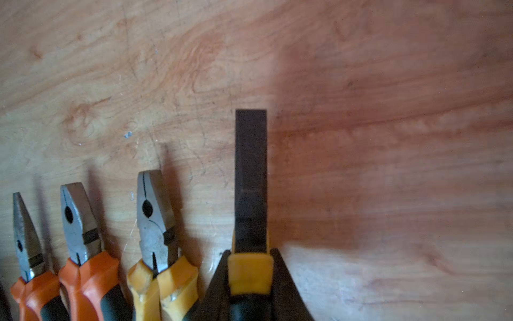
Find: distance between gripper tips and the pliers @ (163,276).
6.3 cm
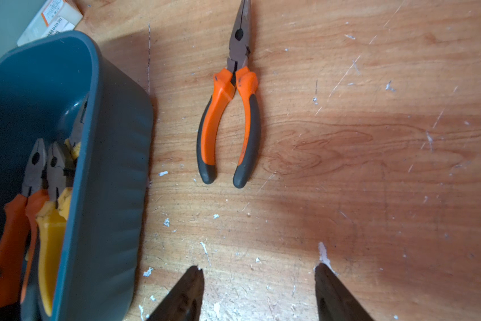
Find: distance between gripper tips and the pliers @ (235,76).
14.3 cm
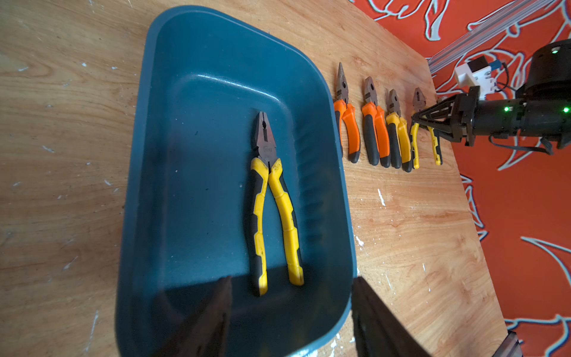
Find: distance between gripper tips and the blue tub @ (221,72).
20.3 cm
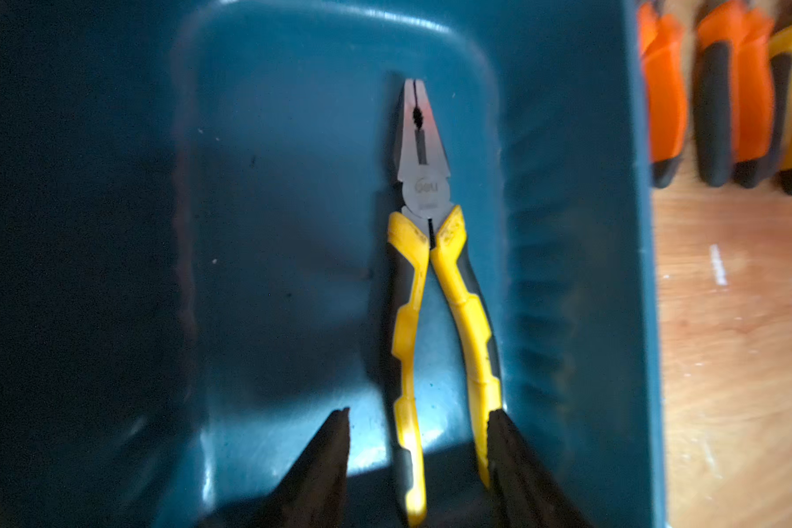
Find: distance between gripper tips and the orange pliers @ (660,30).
23.1 cm
